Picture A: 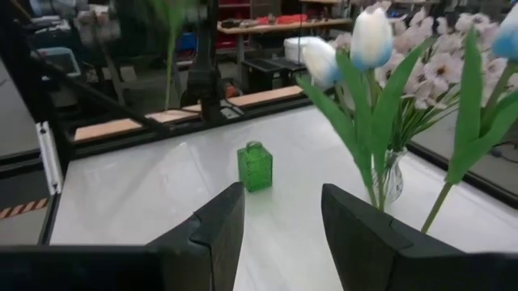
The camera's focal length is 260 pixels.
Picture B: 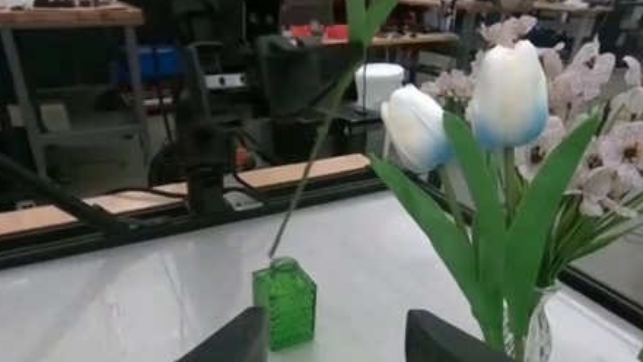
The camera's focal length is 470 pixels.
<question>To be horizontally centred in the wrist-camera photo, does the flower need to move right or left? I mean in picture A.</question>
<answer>left</answer>
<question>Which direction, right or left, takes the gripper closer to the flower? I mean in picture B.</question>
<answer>right</answer>
